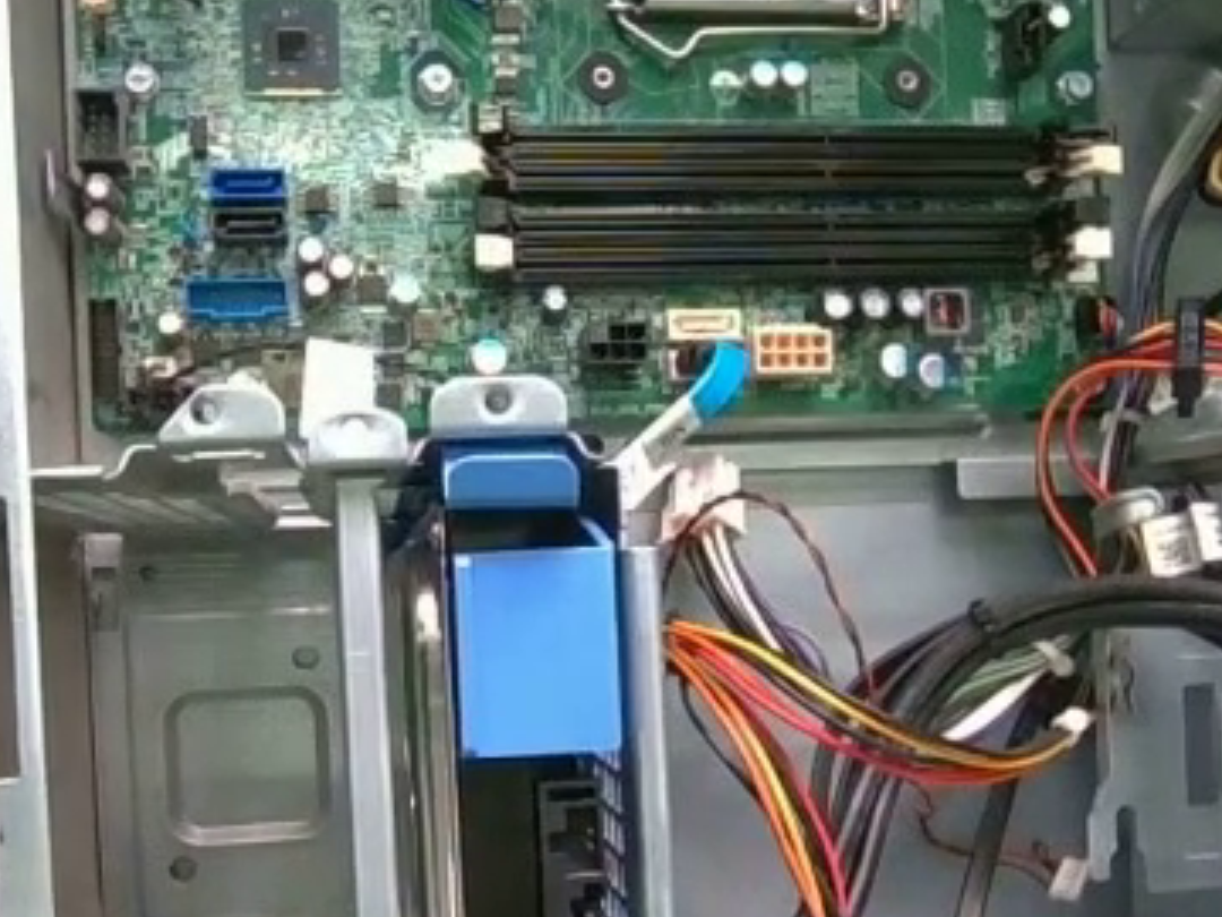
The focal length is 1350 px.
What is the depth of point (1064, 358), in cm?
33.5
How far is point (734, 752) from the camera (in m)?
0.270
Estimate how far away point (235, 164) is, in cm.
30.6
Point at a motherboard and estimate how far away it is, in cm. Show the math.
Position in the image: (571, 66)
Endpoints: (72, 93), (1094, 93)
Size in the image = 1094 − 72 = 1022 px
Actual size ≈ 24.5 cm
Depth = focal length × actual size ÷ size in the image = 1350 × 24.5 ÷ 1022 = 32.4 cm
